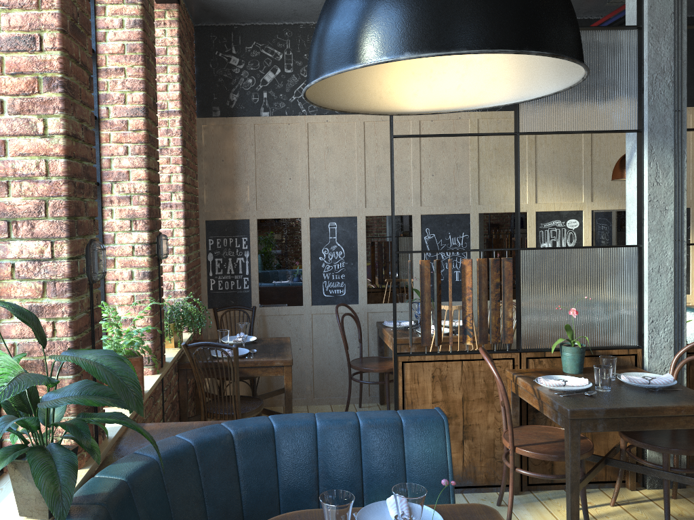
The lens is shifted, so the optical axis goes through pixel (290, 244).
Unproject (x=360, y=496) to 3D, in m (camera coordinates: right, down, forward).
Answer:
(0.27, 0.97, 2.30)

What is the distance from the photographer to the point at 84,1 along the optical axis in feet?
6.97

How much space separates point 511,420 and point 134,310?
200 centimetres

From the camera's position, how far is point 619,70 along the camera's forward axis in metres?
3.45

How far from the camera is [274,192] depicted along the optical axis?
5159mm

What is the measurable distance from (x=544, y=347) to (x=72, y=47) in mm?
2965

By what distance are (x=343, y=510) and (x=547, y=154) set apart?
174 inches

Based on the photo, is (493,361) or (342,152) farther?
(342,152)

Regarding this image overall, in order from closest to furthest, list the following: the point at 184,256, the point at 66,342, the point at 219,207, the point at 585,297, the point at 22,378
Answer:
the point at 22,378, the point at 66,342, the point at 585,297, the point at 184,256, the point at 219,207

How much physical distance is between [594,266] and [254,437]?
233cm

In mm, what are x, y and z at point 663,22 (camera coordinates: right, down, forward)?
(2103, -1255, 3373)

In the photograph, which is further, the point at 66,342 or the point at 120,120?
the point at 120,120

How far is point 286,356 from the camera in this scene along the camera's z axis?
12.9ft

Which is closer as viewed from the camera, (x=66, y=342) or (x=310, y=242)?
(x=66, y=342)

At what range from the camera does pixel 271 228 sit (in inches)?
203

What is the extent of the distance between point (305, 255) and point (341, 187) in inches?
26.2

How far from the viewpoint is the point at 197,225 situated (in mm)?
5015

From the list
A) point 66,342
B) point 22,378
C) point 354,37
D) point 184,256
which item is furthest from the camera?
point 184,256

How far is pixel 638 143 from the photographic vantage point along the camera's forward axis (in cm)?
347

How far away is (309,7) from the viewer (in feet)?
15.6

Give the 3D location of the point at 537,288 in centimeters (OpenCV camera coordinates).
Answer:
(144, 26, 348)

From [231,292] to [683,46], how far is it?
3615 mm

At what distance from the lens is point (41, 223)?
1921 millimetres
